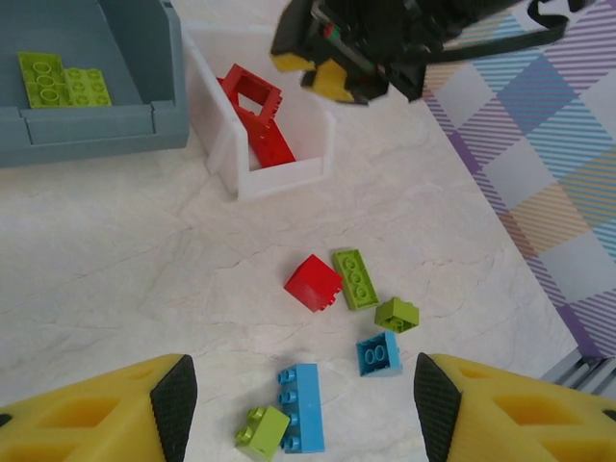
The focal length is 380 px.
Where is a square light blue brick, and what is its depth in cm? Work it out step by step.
Position in the image: (378, 353)
Endpoints: (376, 335), (380, 375)
Size in the image = √((380 - 376)² + (375 - 335)²) = 40 px
Actual size ≈ 3.5 cm
Distance from the camera = focal length × actual size / size in the image = 380 × 3.5 / 40 = 33.2 cm
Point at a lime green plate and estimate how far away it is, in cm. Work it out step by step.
Position in the image: (354, 277)
Endpoints: (342, 249), (365, 308)
Size in the image = √((365 - 342)² + (308 - 249)²) = 63 px
Actual size ≈ 6.6 cm
Distance from the camera = focal length × actual size / size in the image = 380 × 6.6 / 63 = 39.8 cm
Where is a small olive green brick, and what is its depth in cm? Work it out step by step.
Position in the image: (396, 314)
Endpoints: (376, 307), (418, 324)
Size in the image = √((418 - 376)² + (324 - 307)²) = 45 px
Actual size ≈ 4.5 cm
Distance from the camera = focal length × actual size / size in the image = 380 × 4.5 / 45 = 38.0 cm
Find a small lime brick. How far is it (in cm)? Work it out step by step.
Position in the image: (263, 429)
Endpoints: (247, 424), (280, 442)
Size in the image = √((280 - 247)² + (442 - 424)²) = 38 px
Actual size ≈ 2.8 cm
Distance from the camera = focal length × actual size / size in the image = 380 × 2.8 / 38 = 28.0 cm
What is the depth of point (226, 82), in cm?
38.4
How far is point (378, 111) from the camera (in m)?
0.588
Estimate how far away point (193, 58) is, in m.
0.349
